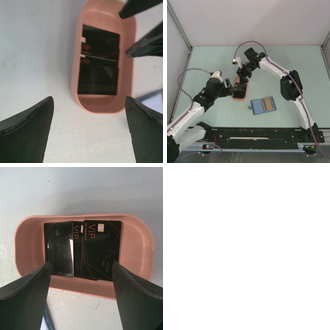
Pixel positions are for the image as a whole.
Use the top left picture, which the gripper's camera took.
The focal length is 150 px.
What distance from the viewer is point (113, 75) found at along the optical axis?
0.270 metres

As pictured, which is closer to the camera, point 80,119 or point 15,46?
point 15,46

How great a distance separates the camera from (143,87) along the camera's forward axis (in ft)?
0.972

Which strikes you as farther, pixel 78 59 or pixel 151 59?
pixel 151 59

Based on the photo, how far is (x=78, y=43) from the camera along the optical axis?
0.246 meters

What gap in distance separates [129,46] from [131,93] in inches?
3.60

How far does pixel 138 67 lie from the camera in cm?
29.3

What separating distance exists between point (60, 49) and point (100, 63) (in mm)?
73

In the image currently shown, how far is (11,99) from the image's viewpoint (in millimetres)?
229

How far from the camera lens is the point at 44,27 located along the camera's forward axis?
0.793ft

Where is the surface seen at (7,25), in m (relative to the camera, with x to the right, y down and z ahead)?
(-0.111, -0.085, 0.226)

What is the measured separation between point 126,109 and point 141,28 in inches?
8.69

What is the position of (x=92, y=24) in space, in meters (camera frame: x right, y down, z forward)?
(0.021, -0.103, 0.263)

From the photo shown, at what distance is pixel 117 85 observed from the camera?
0.272 m

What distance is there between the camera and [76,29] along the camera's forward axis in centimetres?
25.5

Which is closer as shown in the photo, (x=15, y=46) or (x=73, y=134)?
(x=15, y=46)

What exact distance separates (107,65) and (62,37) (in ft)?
0.306
